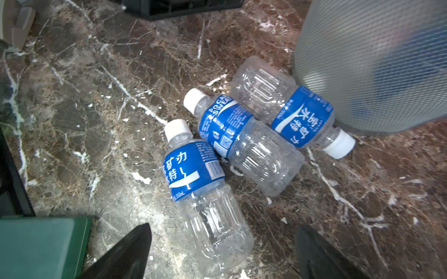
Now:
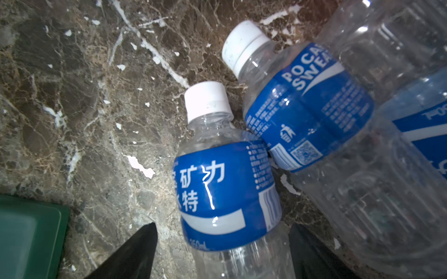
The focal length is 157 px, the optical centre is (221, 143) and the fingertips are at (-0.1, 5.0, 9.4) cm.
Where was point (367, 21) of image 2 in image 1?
[243, 82]
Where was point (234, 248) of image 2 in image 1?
[196, 190]
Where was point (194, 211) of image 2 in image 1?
[175, 178]
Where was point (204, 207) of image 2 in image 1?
[179, 175]
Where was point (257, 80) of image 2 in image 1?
[201, 113]
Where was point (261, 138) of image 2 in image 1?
[208, 141]
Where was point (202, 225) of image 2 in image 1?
[179, 183]
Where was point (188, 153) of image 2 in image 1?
[169, 152]
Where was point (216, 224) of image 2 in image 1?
[185, 180]
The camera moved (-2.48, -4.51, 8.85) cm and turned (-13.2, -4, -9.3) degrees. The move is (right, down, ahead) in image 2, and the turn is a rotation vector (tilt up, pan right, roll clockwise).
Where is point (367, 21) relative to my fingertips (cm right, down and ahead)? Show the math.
Same point in image 1: (243, 82)
Lens distortion: small
With the camera's turn undone = (243, 82) rotated by (13.2, 4, 9.3) degrees = (272, 40)
Shift in x = 272 - 367 = -95 px
Pixels from centre = 272 - 221 = 51 px
Depth = (focal length × move right - pixels from centre × move ahead) / shift = (157 × (-2.48) - 51 × 8.85) / (-95) = (-389.36 - 451.35) / (-95) = -840.71 / (-95) = 8.8 cm
Right of the camera ≈ 8.2 cm
Down from the camera ≈ -6.5 cm
From the fingertips = (right, down, depth) - fingertips = (8.2, -6.5, 8.8) - (-0.1, 5.0, 9.4) = (8.3, -11.5, -0.6) cm
Would the fingertips close on that exact spot? no
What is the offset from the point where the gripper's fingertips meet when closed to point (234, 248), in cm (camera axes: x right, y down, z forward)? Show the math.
Same point in image 1: (196, 190)
Lens distortion: small
With the camera's turn undone = (196, 190) rotated by (13.2, 4, 9.3) degrees = (204, 149)
Shift in y = 149 - 248 = -99 px
Pixels from centre = 149 - 143 = 6 px
Depth = (focal length × move down - pixels from centre × move ahead) / shift = (157 × (-4.51) - 6 × 8.85) / (-99) = (-708.07 - 53.1) / (-99) = -761.17 / (-99) = 7.7 cm
Right of the camera ≈ 0.6 cm
Down from the camera ≈ 4.8 cm
From the fingertips = (right, down, depth) - fingertips = (0.6, 4.8, 7.7) - (-0.1, 5.0, 9.4) = (0.7, -0.2, -1.7) cm
Would the fingertips close on that exact spot? yes
